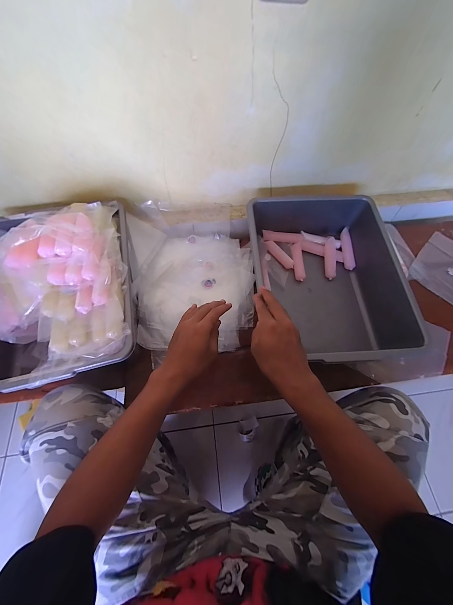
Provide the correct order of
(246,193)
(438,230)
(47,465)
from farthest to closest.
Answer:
(438,230), (246,193), (47,465)

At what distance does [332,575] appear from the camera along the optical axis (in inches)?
13.81

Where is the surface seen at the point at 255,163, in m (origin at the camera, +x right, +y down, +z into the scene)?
(0.068, -0.325, 0.548)

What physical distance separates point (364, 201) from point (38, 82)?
0.671 m

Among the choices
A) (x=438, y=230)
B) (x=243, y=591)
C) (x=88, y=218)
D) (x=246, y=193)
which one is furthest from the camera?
(x=438, y=230)

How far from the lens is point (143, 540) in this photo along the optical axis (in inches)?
14.24

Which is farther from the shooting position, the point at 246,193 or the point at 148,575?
the point at 246,193

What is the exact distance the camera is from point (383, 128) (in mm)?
514

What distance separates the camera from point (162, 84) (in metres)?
0.399

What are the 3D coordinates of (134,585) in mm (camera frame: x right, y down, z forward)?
(-135, 416, 345)

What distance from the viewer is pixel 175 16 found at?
0.334 meters

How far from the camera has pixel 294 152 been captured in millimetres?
534

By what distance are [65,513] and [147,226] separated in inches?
22.30

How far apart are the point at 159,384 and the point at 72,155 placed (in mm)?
489

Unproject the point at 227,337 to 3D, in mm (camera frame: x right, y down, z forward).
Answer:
(1, 81, 539)

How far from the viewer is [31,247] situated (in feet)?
1.337

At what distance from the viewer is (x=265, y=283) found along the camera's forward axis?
0.572 metres

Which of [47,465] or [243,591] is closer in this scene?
[243,591]

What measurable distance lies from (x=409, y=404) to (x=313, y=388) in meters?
0.187

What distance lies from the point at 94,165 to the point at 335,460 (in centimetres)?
70.2

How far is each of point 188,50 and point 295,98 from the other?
20.6 centimetres

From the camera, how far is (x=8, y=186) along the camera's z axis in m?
0.512
